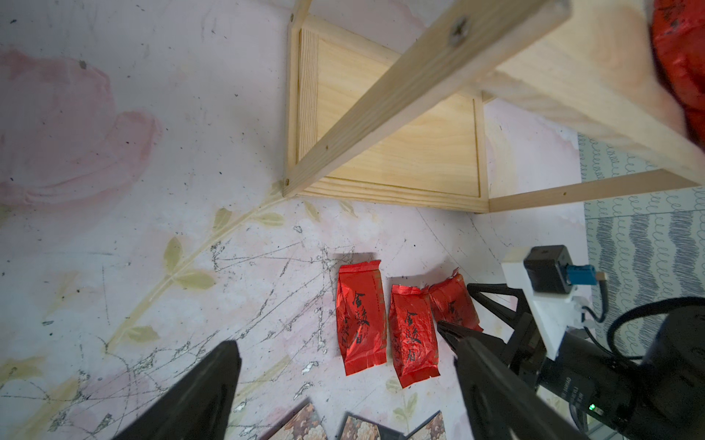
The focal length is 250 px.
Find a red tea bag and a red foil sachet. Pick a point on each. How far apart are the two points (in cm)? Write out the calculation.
Red tea bag: pixel (361, 297), depth ≈ 25.8 cm
Red foil sachet: pixel (451, 301), depth ≈ 31.1 cm
Difference across the image ≈ 11.9 cm
Depth difference = 31.1 − 25.8 = 5.3 cm
Total distance = √(difference across the image² + depth difference²) = √(11.9² + 5.3²) = 13.0 cm
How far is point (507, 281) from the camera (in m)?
0.23
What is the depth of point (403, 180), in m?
0.30
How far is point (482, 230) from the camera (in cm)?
39.3
